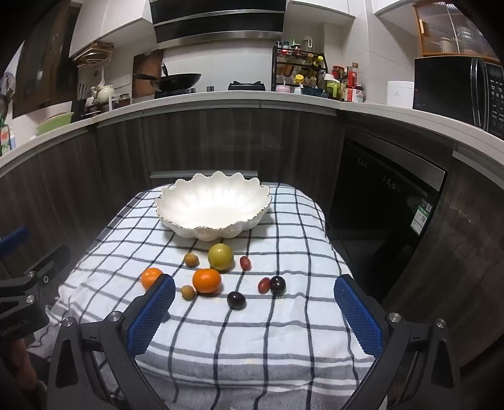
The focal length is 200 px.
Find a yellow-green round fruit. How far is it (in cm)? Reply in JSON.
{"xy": [221, 256], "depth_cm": 32.6}
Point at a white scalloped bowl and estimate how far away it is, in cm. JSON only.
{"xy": [205, 208], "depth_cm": 52.3}
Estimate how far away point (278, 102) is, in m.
0.748
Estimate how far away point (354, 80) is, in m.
0.696
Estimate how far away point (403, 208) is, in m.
0.423
